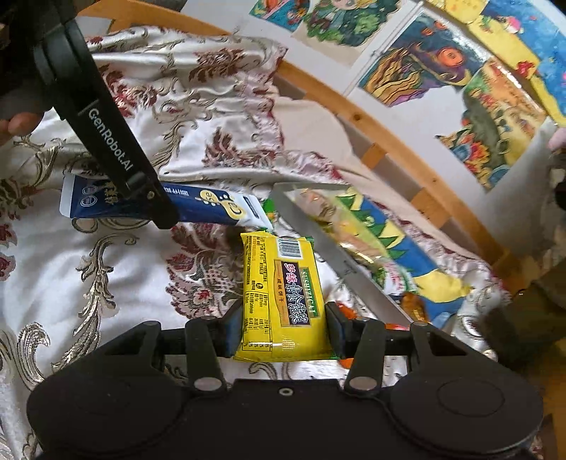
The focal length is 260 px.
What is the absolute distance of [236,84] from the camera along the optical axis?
0.570 metres

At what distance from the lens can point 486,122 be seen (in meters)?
0.551

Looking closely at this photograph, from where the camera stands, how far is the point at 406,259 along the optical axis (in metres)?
0.500

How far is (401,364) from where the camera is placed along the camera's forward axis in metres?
0.288

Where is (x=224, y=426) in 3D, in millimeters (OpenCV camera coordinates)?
(-12, 36, 43)

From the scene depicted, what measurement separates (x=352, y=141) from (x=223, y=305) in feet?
2.105

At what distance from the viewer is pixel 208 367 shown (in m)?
0.062

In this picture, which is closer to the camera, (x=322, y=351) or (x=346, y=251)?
(x=322, y=351)

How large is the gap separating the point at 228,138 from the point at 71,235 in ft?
1.223

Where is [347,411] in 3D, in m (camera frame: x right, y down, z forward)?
(0.013, 0.036, 0.048)

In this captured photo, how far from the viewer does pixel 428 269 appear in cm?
49.0

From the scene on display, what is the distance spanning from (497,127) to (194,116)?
80.8cm

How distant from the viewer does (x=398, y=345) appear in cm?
8.7

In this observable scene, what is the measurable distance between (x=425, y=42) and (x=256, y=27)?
2.020ft

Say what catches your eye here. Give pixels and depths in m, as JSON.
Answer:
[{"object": "yellow biscuit pack", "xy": [283, 294], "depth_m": 0.140}]

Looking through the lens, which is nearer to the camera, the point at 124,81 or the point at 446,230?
the point at 124,81

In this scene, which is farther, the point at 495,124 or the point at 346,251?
the point at 495,124

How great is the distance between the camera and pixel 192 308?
22.6cm
